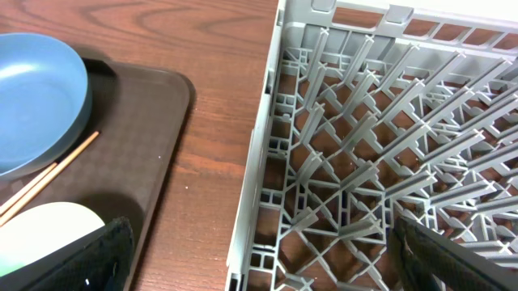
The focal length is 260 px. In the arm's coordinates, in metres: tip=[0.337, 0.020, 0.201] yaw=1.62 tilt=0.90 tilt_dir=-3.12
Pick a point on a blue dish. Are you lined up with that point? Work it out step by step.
Blue dish: at (45, 96)
Where the gripper would land if lowered vertically: (251, 261)
Gap right in the image ~ -0.280 m
Gap up in the image ~ 0.202 m
Image right, in the arm's axes = (cos(yaw), sin(yaw)) = (cos(1.62), sin(1.62)) = (-0.049, 0.999)
Image up, in the arm's axes = (-sin(yaw), cos(yaw)) = (-0.999, -0.049)
Move = gap right * image right + gap up * image up = -0.280 * (-0.049, 0.999) + 0.202 * (-0.999, -0.049) = (-0.188, -0.290) m
Goal = tip + move = (0.337, 0.020) + (-0.188, -0.290) = (0.149, -0.270) m
Length of the move = sqrt((-0.188)**2 + (-0.290)**2) = 0.346 m
Lined up (within 0.02 m)? 0.346 >= 0.02, so no
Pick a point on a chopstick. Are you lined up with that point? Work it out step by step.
Chopstick: at (40, 184)
Where the gripper would land if lowered vertically: (251, 261)
Gap right in the image ~ -0.243 m
Gap up in the image ~ 0.080 m
Image right, in the arm's axes = (cos(yaw), sin(yaw)) = (cos(1.62), sin(1.62)) = (-0.049, 0.999)
Image up, in the arm's axes = (-sin(yaw), cos(yaw)) = (-0.999, -0.049)
Move = gap right * image right + gap up * image up = -0.243 * (-0.049, 0.999) + 0.080 * (-0.999, -0.049) = (-0.068, -0.247) m
Goal = tip + move = (0.337, 0.020) + (-0.068, -0.247) = (0.269, -0.227) m
Length of the move = sqrt((-0.068)**2 + (-0.247)**2) = 0.256 m
Lined up (within 0.02 m)? 0.256 >= 0.02, so no
